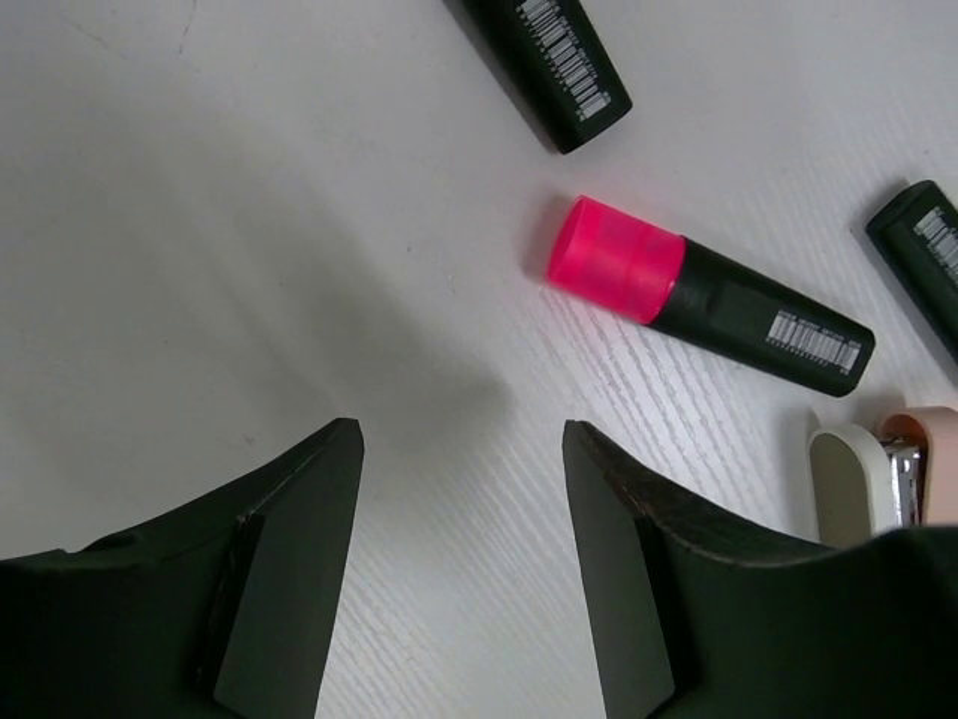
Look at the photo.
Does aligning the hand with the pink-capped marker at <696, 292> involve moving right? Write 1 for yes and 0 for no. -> 1
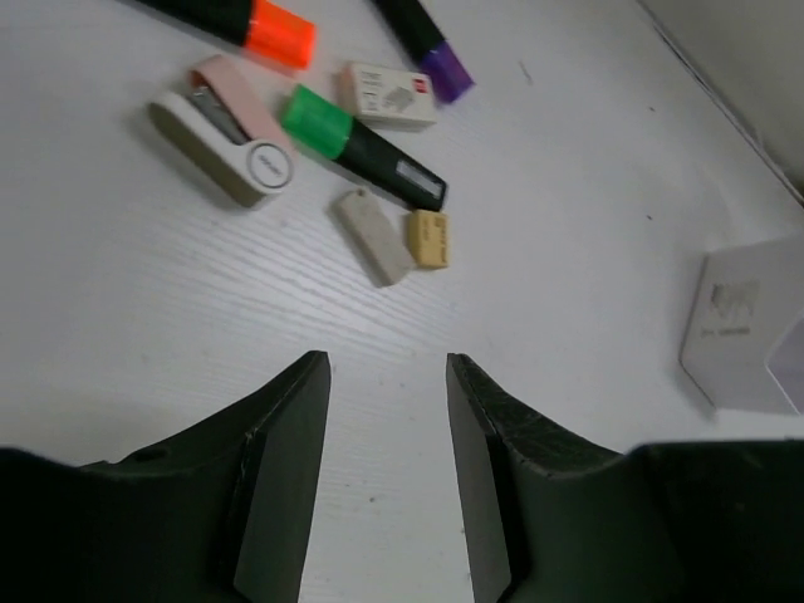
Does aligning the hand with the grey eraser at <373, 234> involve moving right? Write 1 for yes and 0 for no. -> 0
